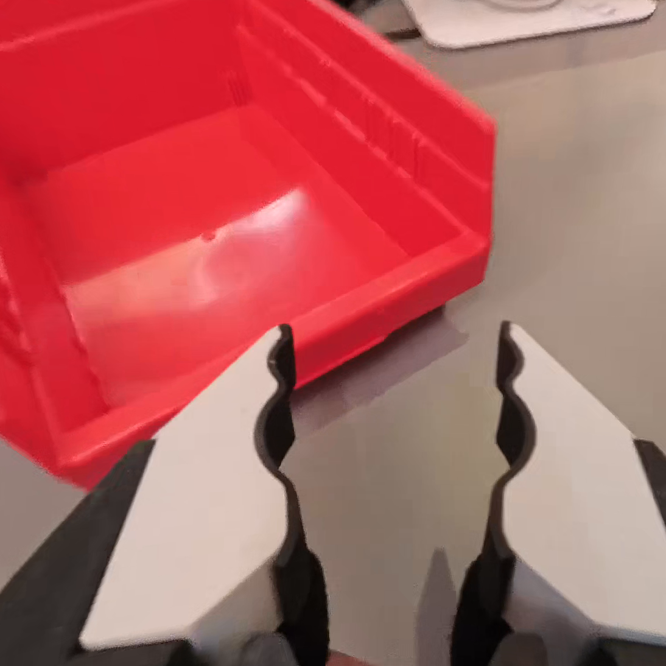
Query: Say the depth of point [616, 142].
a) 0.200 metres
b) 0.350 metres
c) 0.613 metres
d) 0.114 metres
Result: b)
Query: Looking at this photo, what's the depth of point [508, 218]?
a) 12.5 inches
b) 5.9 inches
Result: a)
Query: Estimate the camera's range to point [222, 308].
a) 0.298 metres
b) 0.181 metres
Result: a)
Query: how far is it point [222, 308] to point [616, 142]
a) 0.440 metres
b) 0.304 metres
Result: b)
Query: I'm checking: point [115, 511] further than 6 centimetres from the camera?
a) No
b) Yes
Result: b)
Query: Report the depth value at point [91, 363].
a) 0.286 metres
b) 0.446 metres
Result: a)
